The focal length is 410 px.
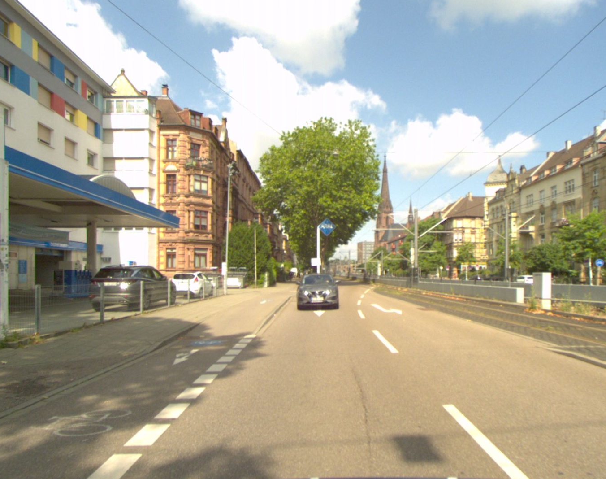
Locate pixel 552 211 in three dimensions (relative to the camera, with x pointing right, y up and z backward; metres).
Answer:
(37.51, 3.97, -60.70)

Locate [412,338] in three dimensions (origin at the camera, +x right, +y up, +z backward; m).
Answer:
(2.63, -2.39, -9.56)

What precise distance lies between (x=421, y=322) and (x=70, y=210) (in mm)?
17974

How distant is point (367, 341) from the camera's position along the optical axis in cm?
947

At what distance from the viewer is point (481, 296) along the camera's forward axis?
826 inches

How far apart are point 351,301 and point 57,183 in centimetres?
1489

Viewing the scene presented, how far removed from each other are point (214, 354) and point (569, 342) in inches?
308

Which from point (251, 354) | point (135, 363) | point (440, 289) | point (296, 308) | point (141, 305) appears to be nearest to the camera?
point (135, 363)

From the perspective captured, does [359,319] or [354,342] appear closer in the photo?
[354,342]

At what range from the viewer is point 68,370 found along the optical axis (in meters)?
6.95

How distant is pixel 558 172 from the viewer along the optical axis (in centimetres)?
5890

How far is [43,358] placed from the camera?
7442mm

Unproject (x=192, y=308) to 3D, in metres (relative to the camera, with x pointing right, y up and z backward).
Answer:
(-4.46, -2.86, -16.50)

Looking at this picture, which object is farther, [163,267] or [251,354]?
[163,267]

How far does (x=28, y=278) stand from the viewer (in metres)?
28.9

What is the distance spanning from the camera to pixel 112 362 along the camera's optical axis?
7.62 meters

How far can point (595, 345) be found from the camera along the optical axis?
8.26m

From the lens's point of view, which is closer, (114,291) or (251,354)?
(251,354)

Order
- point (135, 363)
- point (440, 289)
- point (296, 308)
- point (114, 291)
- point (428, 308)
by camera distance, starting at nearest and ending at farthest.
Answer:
point (135, 363) < point (114, 291) < point (428, 308) < point (296, 308) < point (440, 289)

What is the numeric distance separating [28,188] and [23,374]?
31.4 feet

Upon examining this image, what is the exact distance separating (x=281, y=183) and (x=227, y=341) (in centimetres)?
3783

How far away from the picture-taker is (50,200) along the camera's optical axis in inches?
656

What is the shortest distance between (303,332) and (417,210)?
26.7 metres
